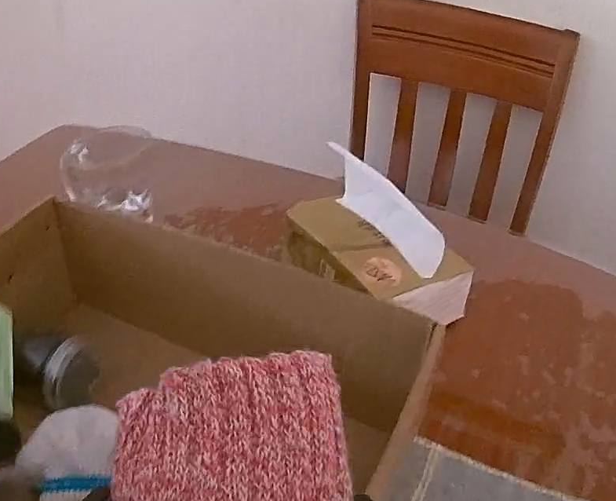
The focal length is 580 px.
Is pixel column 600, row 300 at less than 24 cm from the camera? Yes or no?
no

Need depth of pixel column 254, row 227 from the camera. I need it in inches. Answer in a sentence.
Pixel column 254, row 227 has a depth from the camera of 21.5 in.

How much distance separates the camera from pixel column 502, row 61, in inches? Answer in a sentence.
Pixel column 502, row 61 sits 35.6 in from the camera.

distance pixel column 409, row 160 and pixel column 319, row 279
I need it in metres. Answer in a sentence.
The vector from pixel column 409, row 160 to pixel column 319, row 279 has a length of 0.769 m.

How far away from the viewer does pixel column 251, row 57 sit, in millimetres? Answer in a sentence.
Pixel column 251, row 57 lies at roughly 1123 mm from the camera.

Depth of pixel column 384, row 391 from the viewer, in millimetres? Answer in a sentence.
Pixel column 384, row 391 sits 339 mm from the camera.

